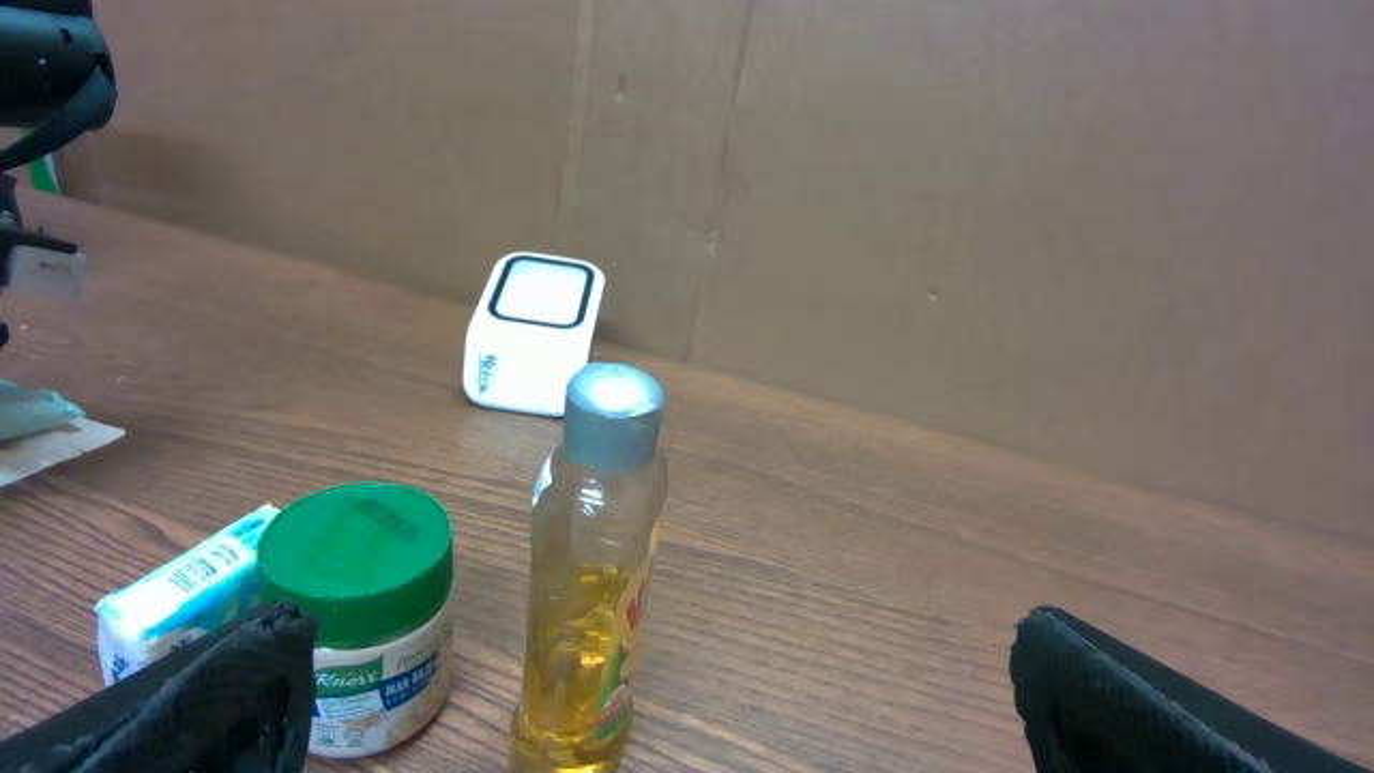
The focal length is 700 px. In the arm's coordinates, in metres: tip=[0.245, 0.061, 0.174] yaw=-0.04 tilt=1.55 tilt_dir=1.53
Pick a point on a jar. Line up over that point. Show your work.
Jar: pixel (355, 550)
Spot straight below the gripper: below the image
Error right in the image ≈ -0.101 m
Error up in the image ≈ 0.125 m
Image right, in the arm's axes = (cos(yaw), sin(yaw)) = (cos(-0.04), sin(-0.04)) = (0.999, -0.040)
Image up, in the arm's axes = (-sin(yaw), cos(yaw)) = (0.040, 0.999)
Move = error right × image right + error up × image up = -0.101 × (0.999, -0.040) + 0.125 × (0.040, 0.999) = (-0.096, 0.129) m
Target = tip + move = (0.245, 0.061) + (-0.096, 0.129) = (0.149, 0.190) m
Distance to move = √((-0.096)² + 0.129²) = 0.161 m
Already lined up (within 0.02 m)? 0.161 ≥ 0.02, so no
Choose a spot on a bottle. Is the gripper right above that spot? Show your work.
Bottle: pixel (604, 479)
Spot straight below the gripper: below the image
Error right in the image ≈ -0.017 m
Error up in the image ≈ 0.112 m
Image right, in the arm's axes = (cos(yaw), sin(yaw)) = (cos(-0.04), sin(-0.04)) = (0.999, -0.040)
Image up, in the arm's axes = (-sin(yaw), cos(yaw)) = (0.040, 0.999)
Move = error right × image right + error up × image up = -0.017 × (0.999, -0.040) + 0.112 × (0.040, 0.999) = (-0.013, 0.113) m
Target = tip + move = (0.245, 0.061) + (-0.013, 0.113) = (0.232, 0.174) m
Distance to move = √((-0.013)² + 0.113²) = 0.114 m
Lined up (within 0.02 m)? 0.114 ≥ 0.02, so no
